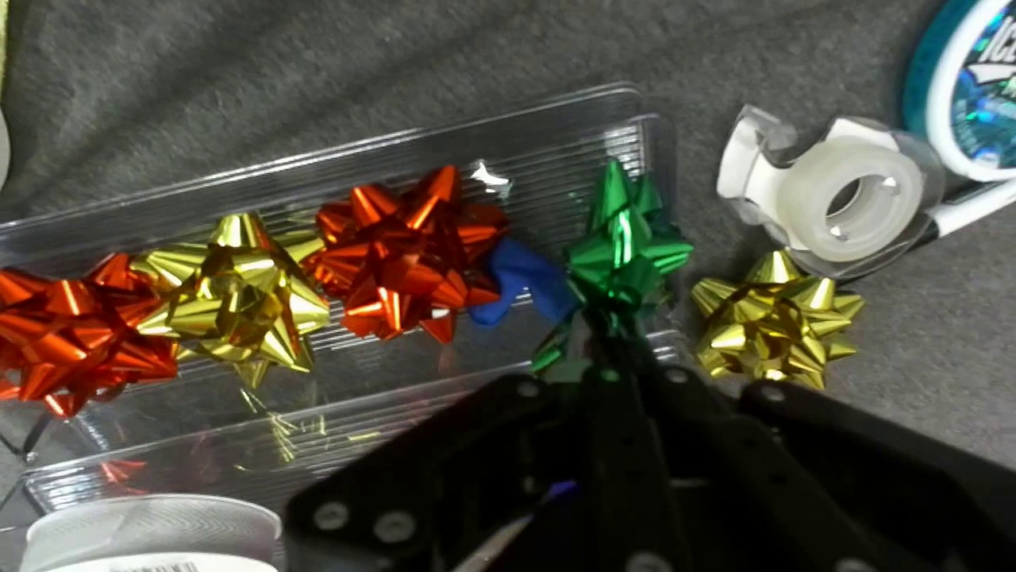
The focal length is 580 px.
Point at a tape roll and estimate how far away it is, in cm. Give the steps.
Pixel: (844, 235)
Endpoints: (789, 169), (906, 228)
Size in pixels = sqrt((906 - 789)**2 + (228 - 169)**2) = 131 px
Real size ~ 4.9 cm
Distance from the camera = focal length * real size / size in pixels = 580 * 4.9 / 131 = 21.7 cm
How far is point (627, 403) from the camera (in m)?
0.111
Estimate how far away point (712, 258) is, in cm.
24.0
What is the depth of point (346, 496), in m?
0.089
